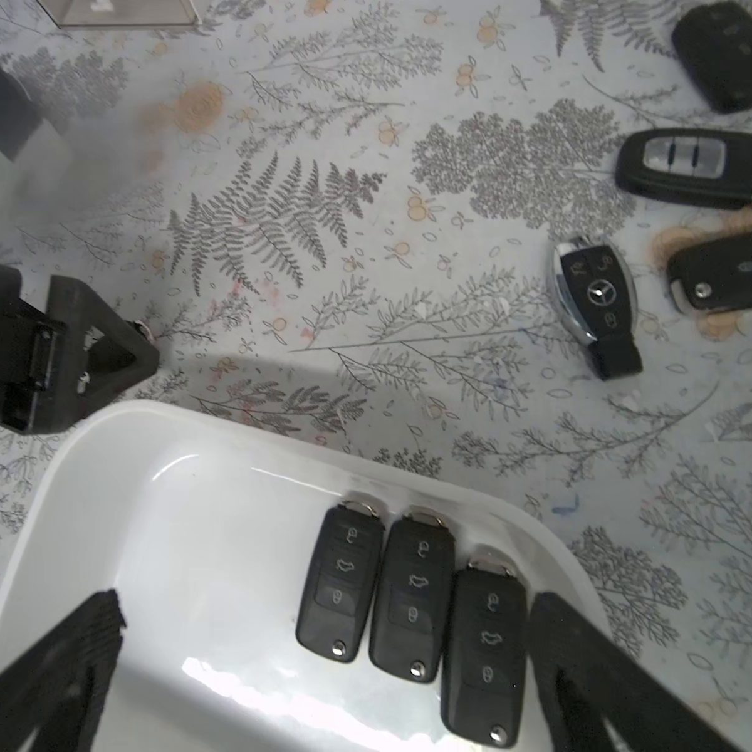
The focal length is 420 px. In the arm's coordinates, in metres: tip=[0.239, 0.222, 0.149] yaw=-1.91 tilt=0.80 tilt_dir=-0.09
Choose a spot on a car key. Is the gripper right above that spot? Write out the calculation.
Car key: pixel (418, 557)
Going straight down, the gripper lands at: (383, 565)
Error right in the image ≈ 0.018 m
Error up in the image ≈ 0.004 m
Image right, in the arm's axes = (cos(yaw), sin(yaw)) = (cos(-1.91), sin(-1.91)) = (-0.333, -0.943)
Image up, in the arm's axes = (-sin(yaw), cos(yaw)) = (0.943, -0.333)
Move = error right × image right + error up × image up = 0.018 × (-0.333, -0.943) + 0.004 × (0.943, -0.333) = (-0.002, -0.018) m
New position = tip + move = (0.239, 0.222) + (-0.002, -0.018) = (0.237, 0.204) m
Distance to move = √((-0.002)² + (-0.018)²) = 0.018 m
Lined up (within 0.02 m)? 0.018 < 0.02, so yes
